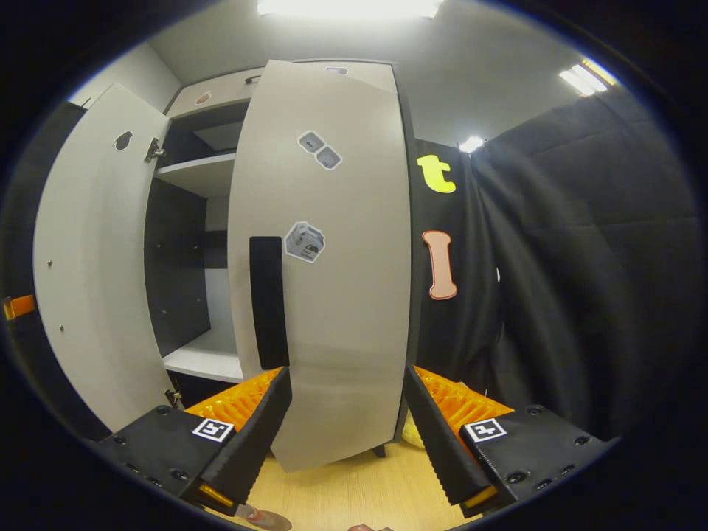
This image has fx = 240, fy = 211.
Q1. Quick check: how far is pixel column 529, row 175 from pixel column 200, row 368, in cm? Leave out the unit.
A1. 132.7

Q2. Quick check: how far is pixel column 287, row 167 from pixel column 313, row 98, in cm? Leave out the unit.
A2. 17.0

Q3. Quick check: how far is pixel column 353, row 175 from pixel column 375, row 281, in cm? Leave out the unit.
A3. 18.0

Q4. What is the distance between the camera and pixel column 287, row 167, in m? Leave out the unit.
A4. 0.306

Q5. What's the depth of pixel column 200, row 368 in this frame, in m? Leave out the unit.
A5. 0.363

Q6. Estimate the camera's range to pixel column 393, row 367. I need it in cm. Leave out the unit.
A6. 34.3

